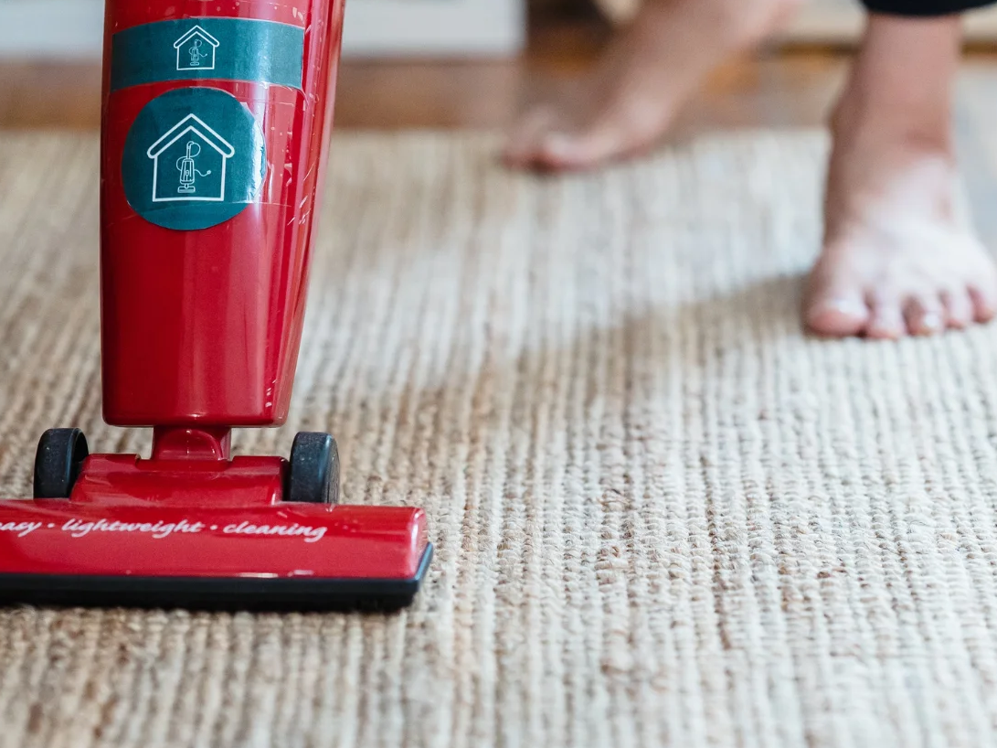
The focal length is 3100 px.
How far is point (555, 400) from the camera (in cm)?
170.5
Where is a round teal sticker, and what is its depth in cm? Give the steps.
Location: (193, 159)
Edges: (138, 213), (249, 108)
Size in pixels = sqrt((249 - 138)**2 + (213 - 108)**2) = 153 px
Actual size ~ 7.2 cm
Depth = focal length * actual size / size in pixels = 3100 * 7.2 / 153 = 145.9 cm
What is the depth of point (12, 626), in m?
1.470
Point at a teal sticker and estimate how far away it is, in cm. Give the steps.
Location: (207, 53)
Edges: (111, 55), (305, 47)
Size in pixels = sqrt((305 - 111)**2 + (55 - 47)**2) = 194 px
Actual size ~ 9.3 cm
Depth = focal length * actual size / size in pixels = 3100 * 9.3 / 194 = 148.6 cm
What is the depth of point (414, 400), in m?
1.708
